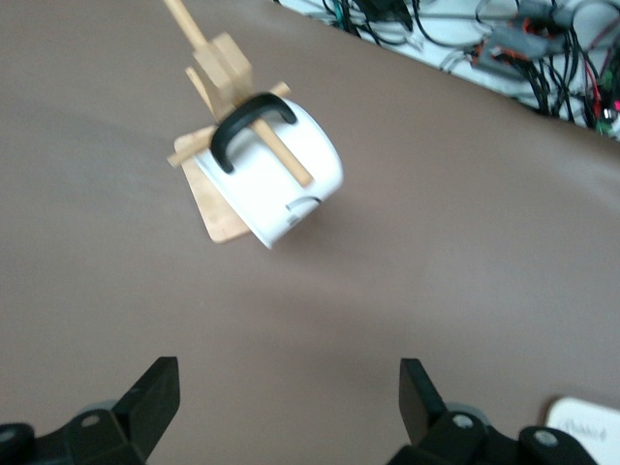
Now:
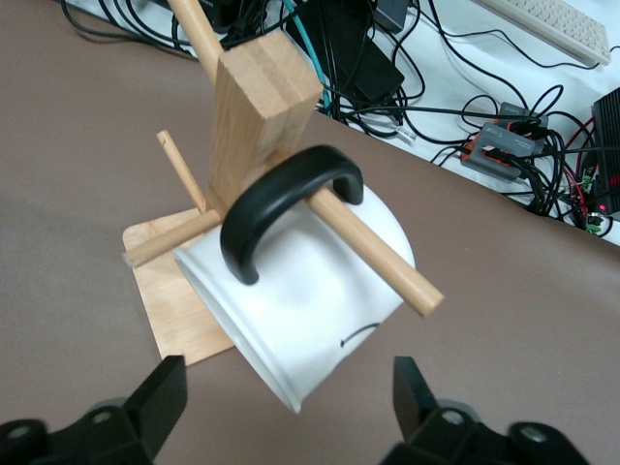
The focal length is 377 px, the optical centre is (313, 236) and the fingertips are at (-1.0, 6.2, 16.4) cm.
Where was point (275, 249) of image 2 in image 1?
[245, 153]
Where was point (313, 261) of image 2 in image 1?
[264, 159]
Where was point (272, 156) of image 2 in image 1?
[235, 100]
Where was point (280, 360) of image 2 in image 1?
[252, 218]
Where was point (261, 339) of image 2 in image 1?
[240, 206]
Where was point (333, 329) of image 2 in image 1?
[278, 200]
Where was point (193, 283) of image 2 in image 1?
[204, 175]
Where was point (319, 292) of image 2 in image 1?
[268, 177]
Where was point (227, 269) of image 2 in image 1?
[217, 166]
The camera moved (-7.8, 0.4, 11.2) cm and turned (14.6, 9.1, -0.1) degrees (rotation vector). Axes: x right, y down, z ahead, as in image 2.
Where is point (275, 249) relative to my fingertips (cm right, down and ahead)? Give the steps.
Match in image 1: (245, 153)
Lens distortion: small
Without the rotation = (245, 153) rotated by (-14.6, -9.1, 0.1) degrees = (183, 249)
Disparity in x = 183 - 275 = -92 px
Pixels from centre = 183 - 313 = -130 px
Depth = (focal length * move right - pixels from centre * move ahead) / disparity = (377 * (-7.8) - (-130) * 11.2) / (-92) = (-2940.6 - (-1456)) / (-92) = -1484.6 / (-92) = 16.1 cm
Right of the camera = (x - centre x) * depth / focal length = (275 - 313) * 16.1 / 377 = -1.6 cm
Down from the camera = (y - centre y) * depth / focal length = (249 - 236) * 16.1 / 377 = 0.6 cm
From the fingertips = (right, down, depth) - fingertips = (-1.6, 0.6, 16.1) - (-1.0, 6.2, 16.4) = (-0.6, -5.6, -0.3) cm
Would the fingertips close on that exact spot? no
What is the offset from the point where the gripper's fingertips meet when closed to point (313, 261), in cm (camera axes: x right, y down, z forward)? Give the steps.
Match in image 1: (264, 159)
Lens distortion: small
Without the rotation = (264, 159) rotated by (-14.6, -9.1, 0.1) degrees = (203, 255)
Disparity in x = 203 - 313 = -110 px
Pixels from centre = 203 - 313 = -110 px
Depth = (focal length * move right - pixels from centre * move ahead) / disparity = (377 * (-7.8) - (-110) * 11.2) / (-110) = (-2940.6 - (-1232)) / (-110) = -1708.6 / (-110) = 15.5 cm
Right of the camera = (x - centre x) * depth / focal length = (313 - 313) * 15.5 / 377 = 0.0 cm
Down from the camera = (y - centre y) * depth / focal length = (261 - 236) * 15.5 / 377 = 1.0 cm
From the fingertips = (right, down, depth) - fingertips = (0.0, 1.0, 15.5) - (-1.0, 6.2, 16.4) = (1.0, -5.2, -0.9) cm
Would the fingertips close on that exact spot? no
